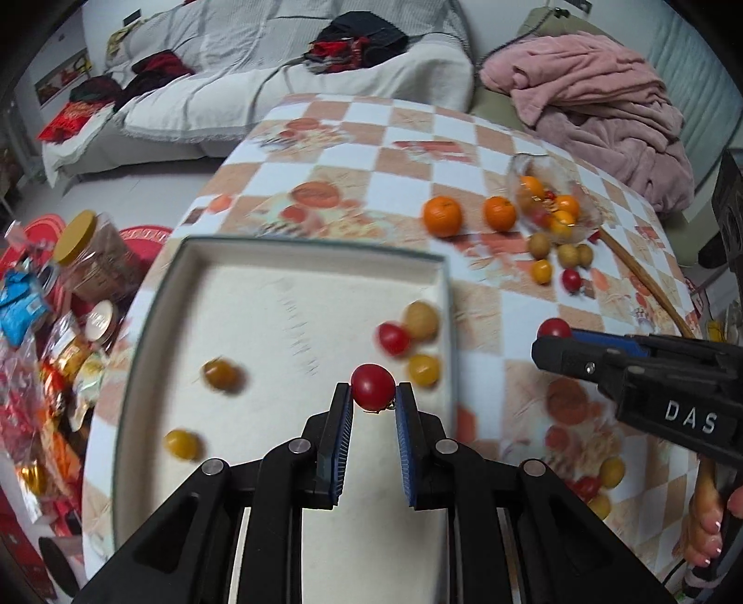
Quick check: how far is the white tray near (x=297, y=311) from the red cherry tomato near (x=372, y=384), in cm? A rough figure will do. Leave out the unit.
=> 11
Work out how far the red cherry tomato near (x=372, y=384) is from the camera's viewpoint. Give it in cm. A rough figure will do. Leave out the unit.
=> 12
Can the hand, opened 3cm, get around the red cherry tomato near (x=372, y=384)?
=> yes
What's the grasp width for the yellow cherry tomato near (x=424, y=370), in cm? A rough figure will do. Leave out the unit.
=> 2
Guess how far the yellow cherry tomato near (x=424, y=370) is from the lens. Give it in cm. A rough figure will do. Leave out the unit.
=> 17
